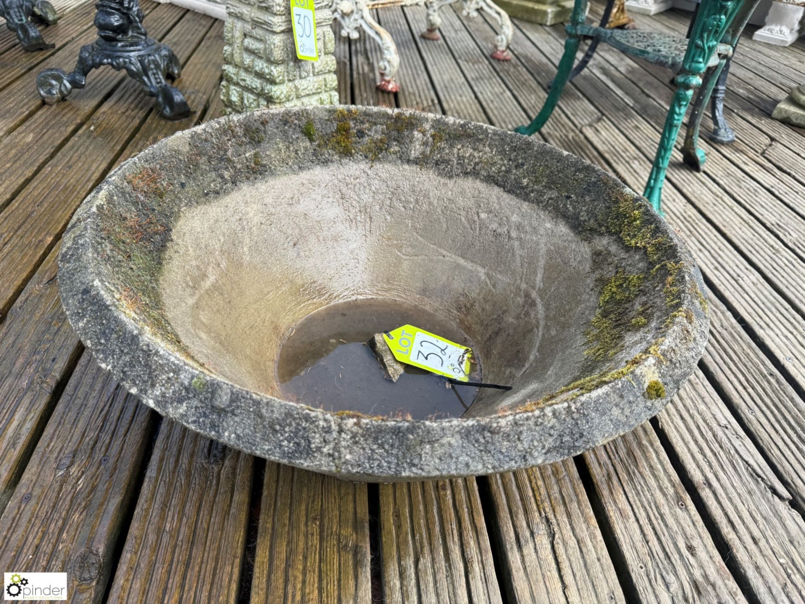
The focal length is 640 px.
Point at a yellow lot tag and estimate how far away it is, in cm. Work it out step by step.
Position in the image: (429, 352)
Opposite edges: (383, 334), (469, 368)
Span in the image = sqrt((469 - 383)^2 + (368 - 334)^2) = 92 px
True span ≈ 10.9 cm
Depth = focal length * true span / span in the image = 640 * 10.9 / 92 = 75.8 cm
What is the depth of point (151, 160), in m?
0.654
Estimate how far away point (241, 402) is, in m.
0.460
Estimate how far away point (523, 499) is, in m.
0.647
